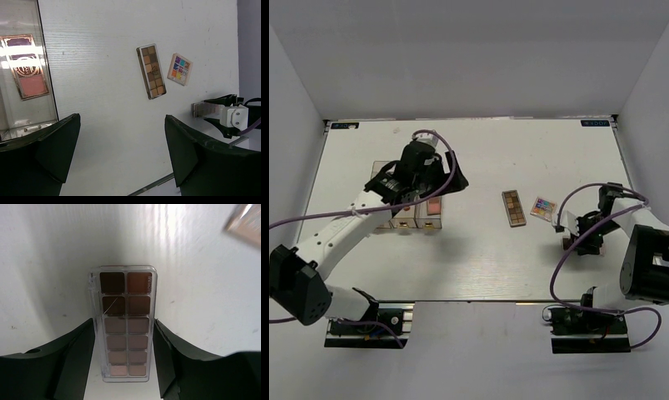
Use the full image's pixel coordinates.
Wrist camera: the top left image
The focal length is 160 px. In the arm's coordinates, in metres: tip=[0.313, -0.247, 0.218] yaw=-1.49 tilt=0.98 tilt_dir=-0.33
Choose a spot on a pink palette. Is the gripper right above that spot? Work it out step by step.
Pink palette: pixel (26, 67)
Spot straight below the gripper: (74, 106)
Error right in the picture ~ -0.082 m
Error up in the picture ~ 0.069 m
Picture right, in the arm's axes = (cos(yaw), sin(yaw)) = (cos(-1.49), sin(-1.49)) = (0.081, -0.997)
Picture up, in the arm's axes = (-sin(yaw), cos(yaw)) = (0.997, 0.081)
Move = error right * picture right + error up * picture up = -0.082 * (0.081, -0.997) + 0.069 * (0.997, 0.081) = (0.062, 0.087) m
Target = tip + move = (0.313, -0.247) + (0.062, 0.087) = (0.375, -0.160) m
Length of the move = sqrt(0.062**2 + 0.087**2) = 0.107 m
Lined up (within 0.02 m)? 0.107 >= 0.02, so no
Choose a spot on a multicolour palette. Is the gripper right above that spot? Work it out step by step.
Multicolour palette: pixel (180, 69)
Spot straight below the gripper: (74, 106)
Error right in the picture ~ 0.276 m
Error up in the picture ~ 0.094 m
Picture right, in the arm's axes = (cos(yaw), sin(yaw)) = (cos(-1.49), sin(-1.49)) = (0.081, -0.997)
Picture up, in the arm's axes = (-sin(yaw), cos(yaw)) = (0.997, 0.081)
Move = error right * picture right + error up * picture up = 0.276 * (0.081, -0.997) + 0.094 * (0.997, 0.081) = (0.116, -0.268) m
Target = tip + move = (0.313, -0.247) + (0.116, -0.268) = (0.429, -0.515) m
Length of the move = sqrt(0.116**2 + (-0.268)**2) = 0.292 m
Lined up (within 0.02 m)? 0.292 >= 0.02, so no
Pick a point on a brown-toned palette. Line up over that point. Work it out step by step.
Brown-toned palette: pixel (152, 71)
Spot straight below the gripper: (74, 106)
Error right in the picture ~ 0.183 m
Error up in the picture ~ 0.080 m
Picture right, in the arm's axes = (cos(yaw), sin(yaw)) = (cos(-1.49), sin(-1.49)) = (0.081, -0.997)
Picture up, in the arm's axes = (-sin(yaw), cos(yaw)) = (0.997, 0.081)
Move = error right * picture right + error up * picture up = 0.183 * (0.081, -0.997) + 0.080 * (0.997, 0.081) = (0.095, -0.176) m
Target = tip + move = (0.313, -0.247) + (0.095, -0.176) = (0.408, -0.423) m
Length of the move = sqrt(0.095**2 + (-0.176)**2) = 0.200 m
Lined up before moving (within 0.02 m)? 0.200 >= 0.02, so no
